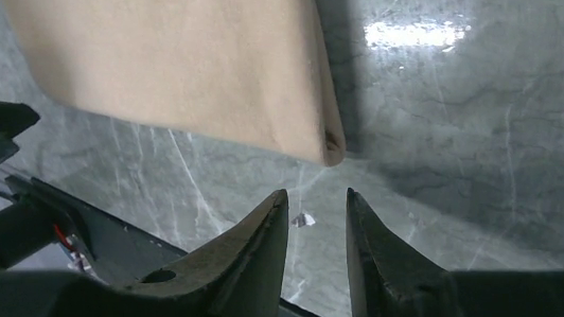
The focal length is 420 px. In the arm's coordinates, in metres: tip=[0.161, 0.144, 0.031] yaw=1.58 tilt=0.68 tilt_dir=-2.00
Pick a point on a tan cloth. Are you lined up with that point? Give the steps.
Tan cloth: at (160, 11)
Where the gripper would land if it went straight down: (350, 168)
Error right in the picture ≈ -0.093 m
Error up in the picture ≈ 0.049 m
Picture right, in the arm's axes = (cos(yaw), sin(yaw)) = (cos(1.58), sin(1.58)) = (-0.009, 1.000)
Picture up, in the arm's axes = (-sin(yaw), cos(yaw)) = (-1.000, -0.009)
Move = error right · picture right + error up · picture up = -0.093 · (-0.009, 1.000) + 0.049 · (-1.000, -0.009) = (-0.048, -0.093) m
Target = tip + move = (0.161, 0.144) + (-0.048, -0.093) = (0.113, 0.051) m
Distance to move = √((-0.048)² + (-0.093)²) = 0.105 m
Lined up (within 0.02 m)? 0.105 ≥ 0.02, so no
